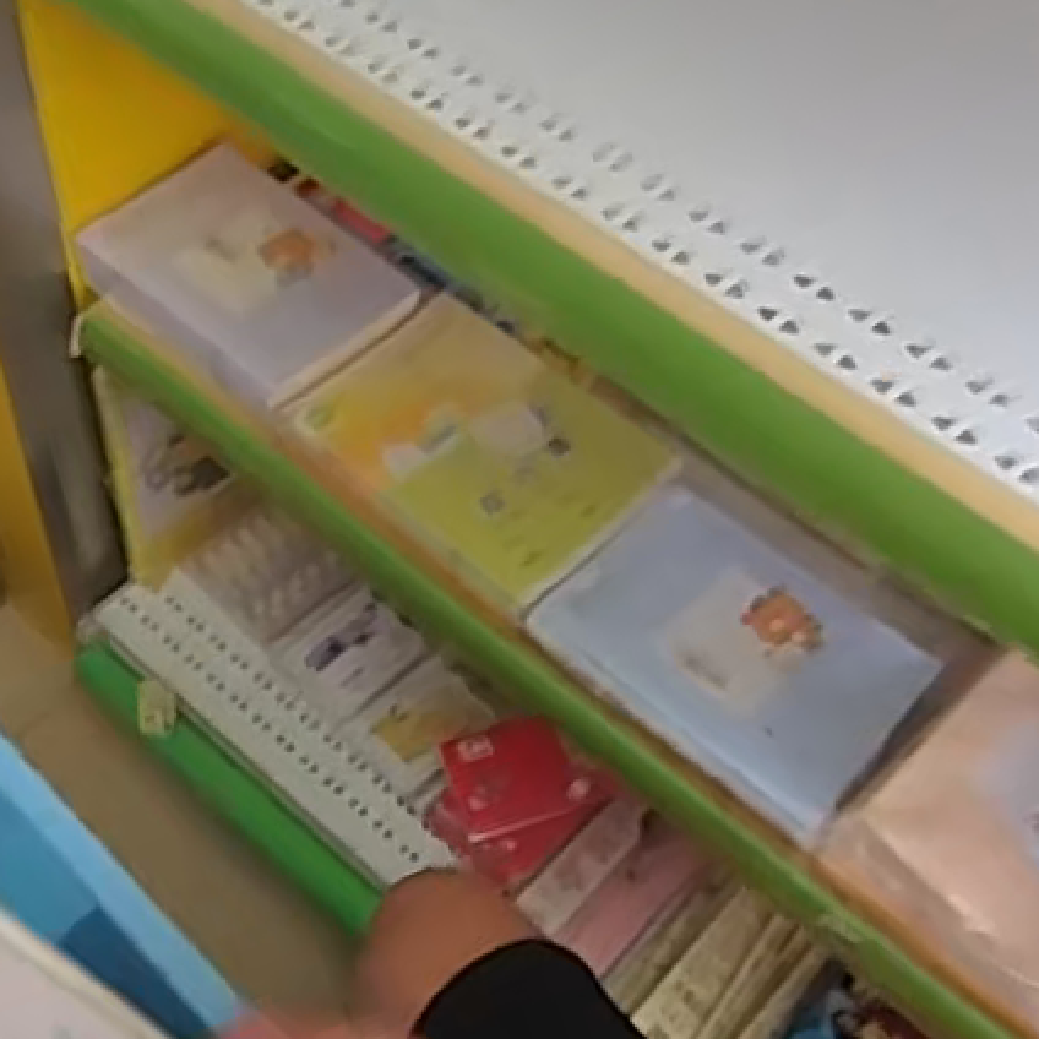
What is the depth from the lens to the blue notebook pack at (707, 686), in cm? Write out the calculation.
Opposite edges: (599, 547), (877, 757)
Physical size across the line of sight ≈ 18.1 cm
Size in pixels = sqrt((877 - 599)^2 + (757 - 547)^2) = 348 px
Focal length ≈ 1410 px
Distance from the camera = focal length * physical size / size in pixels = 1410 * 18.1 / 348 = 73.3 cm
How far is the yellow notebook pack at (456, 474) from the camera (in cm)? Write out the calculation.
Opposite edges: (368, 350), (598, 546)
Physical size across the line of sight ≈ 17.3 cm
Size in pixels = sqrt((598 - 368)^2 + (546 - 350)^2) = 302 px
Distance from the camera = focal length * physical size / size in pixels = 1410 * 17.3 / 302 = 80.8 cm
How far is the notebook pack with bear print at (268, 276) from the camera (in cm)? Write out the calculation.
Opposite edges: (129, 200), (351, 359)
Physical size across the line of sight ≈ 16.5 cm
Size in pixels = sqrt((351 - 129)^2 + (359 - 200)^2) = 273 px
Distance from the camera = focal length * physical size / size in pixels = 1410 * 16.5 / 273 = 85.2 cm
